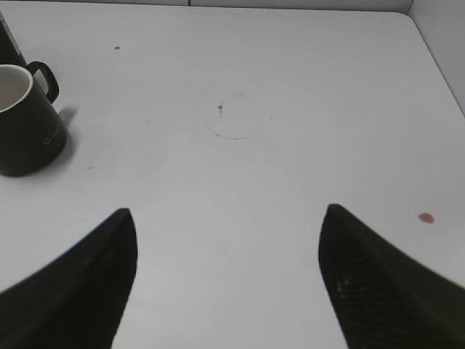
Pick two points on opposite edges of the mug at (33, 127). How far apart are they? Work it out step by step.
Actual size ≈ 12.9 cm
Endpoints: (33, 62), (33, 170)
Size in pixels = 170 - 62 = 108 px
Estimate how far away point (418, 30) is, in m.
0.59
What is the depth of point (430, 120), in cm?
45.5
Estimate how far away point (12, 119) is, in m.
0.34
